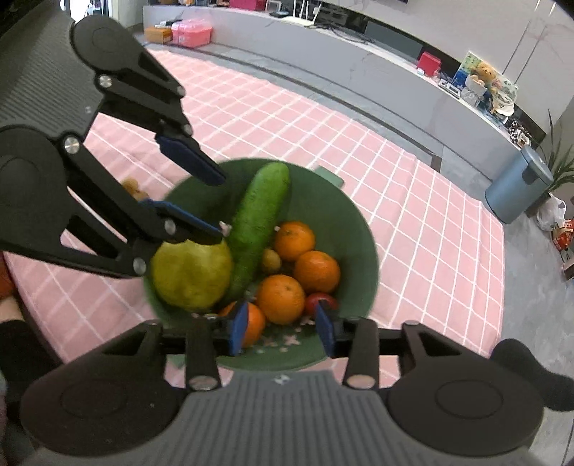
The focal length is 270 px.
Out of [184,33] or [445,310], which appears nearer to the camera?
[445,310]

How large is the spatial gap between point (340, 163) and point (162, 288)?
1.054 ft

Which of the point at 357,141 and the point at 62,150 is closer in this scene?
the point at 62,150

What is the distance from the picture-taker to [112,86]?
0.098 m

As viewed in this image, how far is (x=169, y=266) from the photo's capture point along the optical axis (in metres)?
0.171

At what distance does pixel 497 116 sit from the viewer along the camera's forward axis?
1.093 metres

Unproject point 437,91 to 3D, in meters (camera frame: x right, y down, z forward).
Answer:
(0.856, -0.842, 1.139)

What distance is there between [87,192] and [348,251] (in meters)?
0.217

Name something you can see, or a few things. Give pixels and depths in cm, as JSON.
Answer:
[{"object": "small brown fruit", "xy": [271, 261], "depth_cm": 26.2}, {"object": "cucumber", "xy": [258, 219], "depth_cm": 23.1}, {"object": "long grey counter", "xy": [359, 47], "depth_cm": 120.0}, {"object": "big yellow-green fruit", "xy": [190, 276], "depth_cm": 17.3}]

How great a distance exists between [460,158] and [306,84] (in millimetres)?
1039

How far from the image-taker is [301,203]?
275mm

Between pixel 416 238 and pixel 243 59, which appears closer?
pixel 416 238

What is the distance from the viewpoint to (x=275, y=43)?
1427mm

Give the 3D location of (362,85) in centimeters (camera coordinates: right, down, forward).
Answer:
(47.5, -95.5, 138.2)

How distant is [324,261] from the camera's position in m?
0.243

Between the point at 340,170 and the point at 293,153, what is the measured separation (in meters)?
0.075

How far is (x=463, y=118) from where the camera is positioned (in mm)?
1153

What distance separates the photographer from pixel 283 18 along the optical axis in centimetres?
130.1
